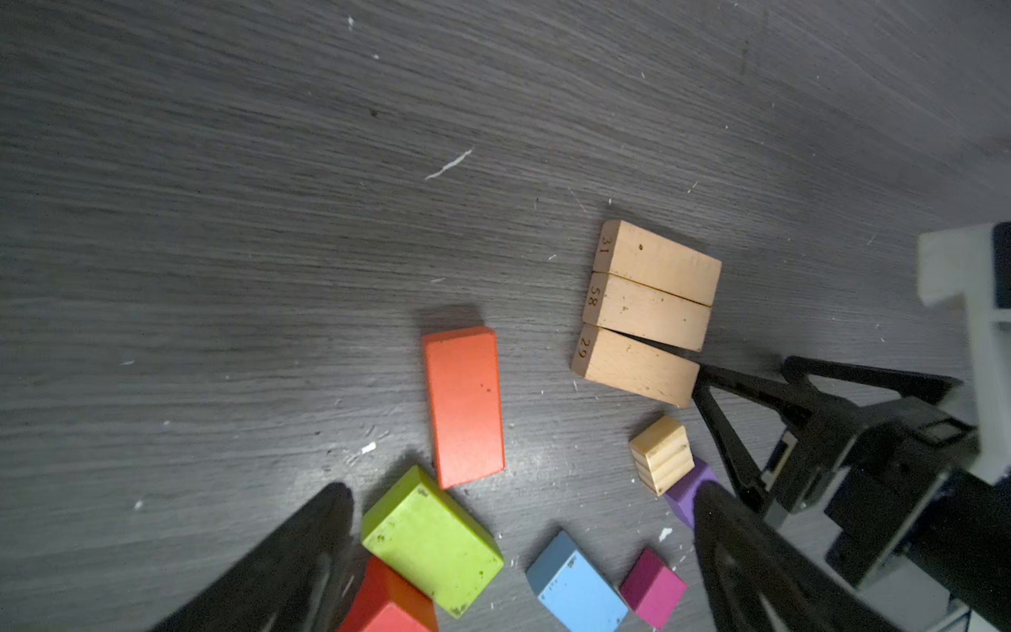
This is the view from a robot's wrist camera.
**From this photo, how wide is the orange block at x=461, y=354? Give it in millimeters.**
Roughly 29 millimeters.

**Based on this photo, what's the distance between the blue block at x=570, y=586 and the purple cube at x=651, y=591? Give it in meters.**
Roughly 0.060 meters.

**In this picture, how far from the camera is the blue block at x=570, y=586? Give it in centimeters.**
Roughly 18.0 centimeters.

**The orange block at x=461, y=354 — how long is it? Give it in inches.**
Roughly 2.4 inches.

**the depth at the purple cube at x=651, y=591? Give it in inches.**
Roughly 8.1 inches.

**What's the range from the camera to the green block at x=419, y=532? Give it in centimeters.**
Roughly 14.5 centimeters.

